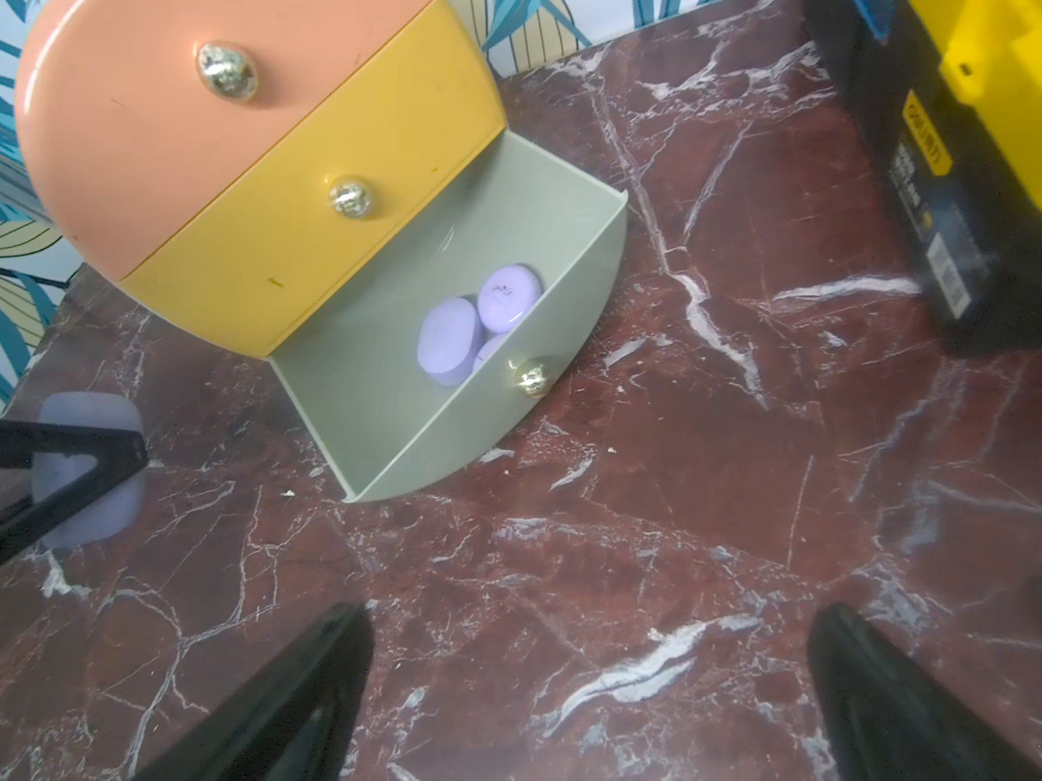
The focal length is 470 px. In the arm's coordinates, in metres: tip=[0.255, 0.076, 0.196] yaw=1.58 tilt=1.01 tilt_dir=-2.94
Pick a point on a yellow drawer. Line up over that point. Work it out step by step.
Yellow drawer: at (263, 255)
Spot straight below the gripper: (689, 637)
Error right in the picture: about -0.200 m
Error up in the picture: about 0.171 m
Picture right, in the arm's axes = (cos(yaw), sin(yaw)) = (cos(1.58), sin(1.58)) = (-0.009, 1.000)
Picture up, in the arm's axes = (-sin(yaw), cos(yaw)) = (-1.000, -0.009)
Move = error right * picture right + error up * picture up = -0.200 * (-0.009, 1.000) + 0.171 * (-1.000, -0.009) = (-0.169, -0.202) m
New position = tip + move = (0.255, 0.076) + (-0.169, -0.202) = (0.086, -0.126) m
Length of the move = sqrt((-0.169)^2 + (-0.202)^2) = 0.263 m
Lined up to begin with (within 0.02 m)? 0.263 >= 0.02, so no
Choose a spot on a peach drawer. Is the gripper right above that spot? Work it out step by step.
Peach drawer: at (120, 117)
Spot straight below the gripper: (689, 637)
Error right in the picture: about -0.199 m
Error up in the picture: about 0.180 m
Picture right, in the arm's axes = (cos(yaw), sin(yaw)) = (cos(1.58), sin(1.58)) = (-0.009, 1.000)
Picture up, in the arm's axes = (-sin(yaw), cos(yaw)) = (-1.000, -0.009)
Move = error right * picture right + error up * picture up = -0.199 * (-0.009, 1.000) + 0.180 * (-1.000, -0.009) = (-0.178, -0.201) m
New position = tip + move = (0.255, 0.076) + (-0.178, -0.201) = (0.077, -0.125) m
Length of the move = sqrt((-0.178)^2 + (-0.201)^2) = 0.268 m
Lined up (within 0.02 m)? 0.268 >= 0.02, so no
